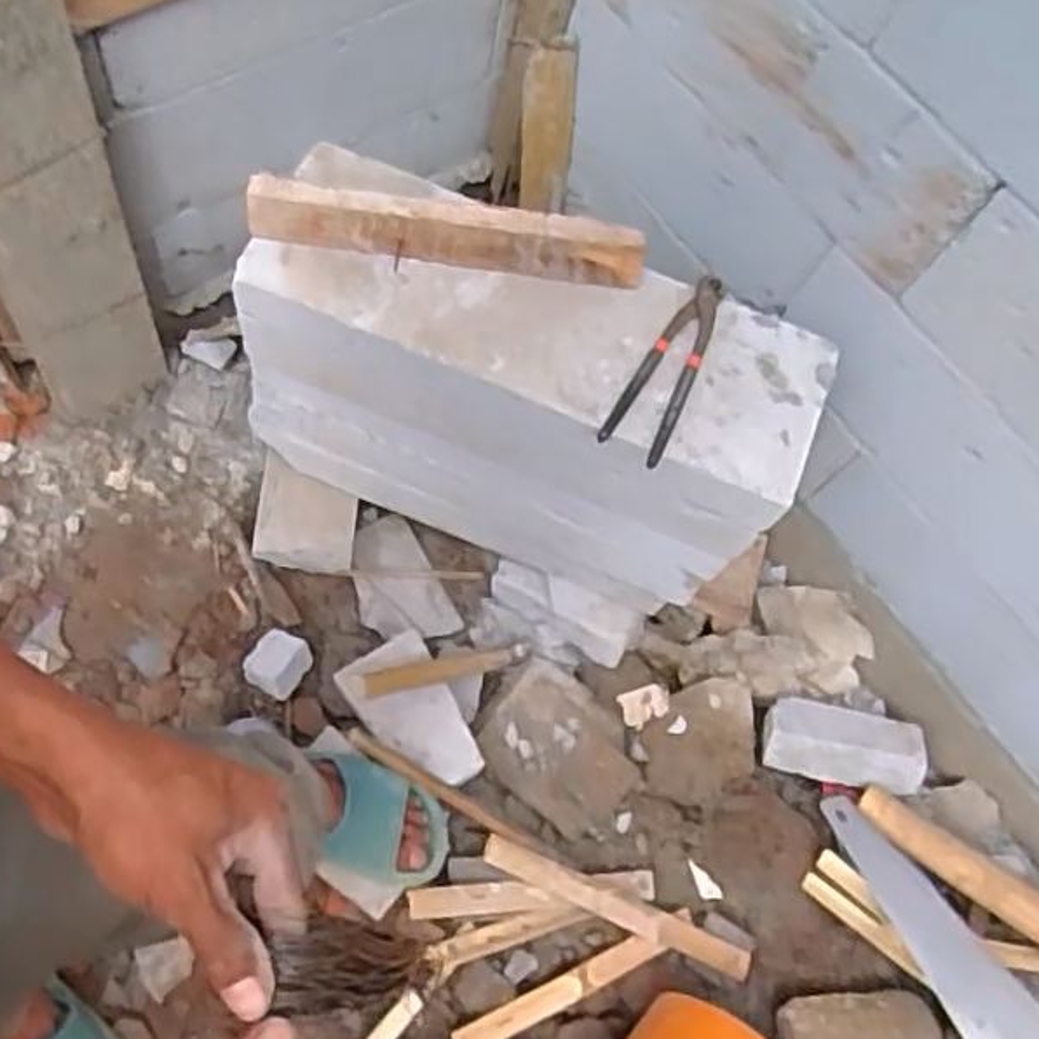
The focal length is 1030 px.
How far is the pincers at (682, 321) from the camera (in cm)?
99.8
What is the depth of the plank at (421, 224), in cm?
102.4
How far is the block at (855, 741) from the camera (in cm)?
139.2
